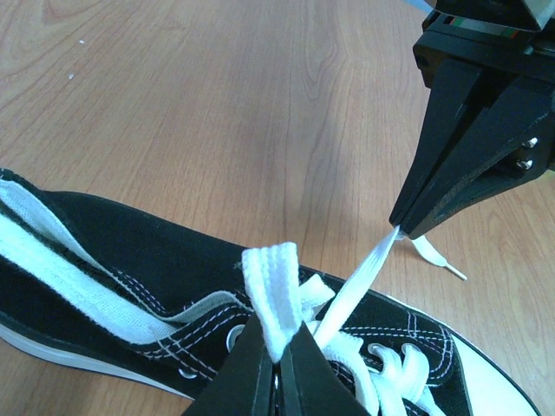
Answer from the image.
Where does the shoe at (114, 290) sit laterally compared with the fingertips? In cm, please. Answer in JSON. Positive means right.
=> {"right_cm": -5.6}
